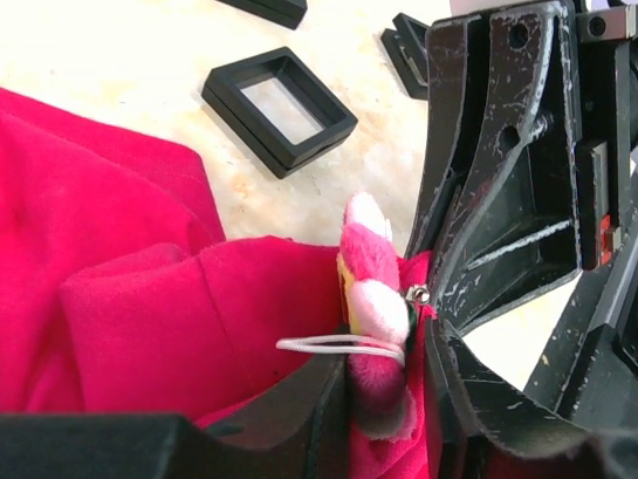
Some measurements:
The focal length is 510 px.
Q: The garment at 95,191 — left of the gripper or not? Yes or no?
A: yes
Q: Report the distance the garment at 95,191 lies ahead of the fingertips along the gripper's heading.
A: 6.8 cm
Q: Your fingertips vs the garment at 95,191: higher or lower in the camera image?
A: lower
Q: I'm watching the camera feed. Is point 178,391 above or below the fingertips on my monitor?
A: below
